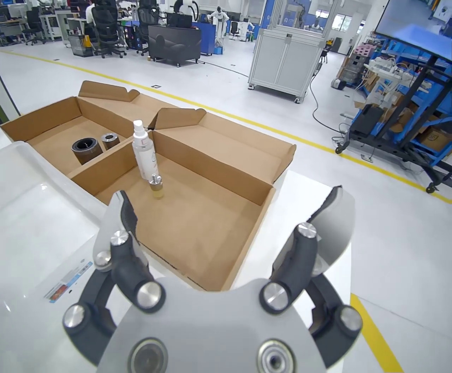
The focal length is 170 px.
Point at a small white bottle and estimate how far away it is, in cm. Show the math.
Pixel: (143, 145)
Edges: (134, 152), (154, 147)
Apparent size = √((154 - 134)² + (152 - 147)²) = 21 px
True size ≈ 3.9 cm
Distance from the camera = focal length × true size / apparent size = 170 × 3.9 / 21 = 31.6 cm
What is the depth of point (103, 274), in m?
0.076
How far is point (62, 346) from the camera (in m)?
0.193
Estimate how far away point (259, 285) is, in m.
0.061
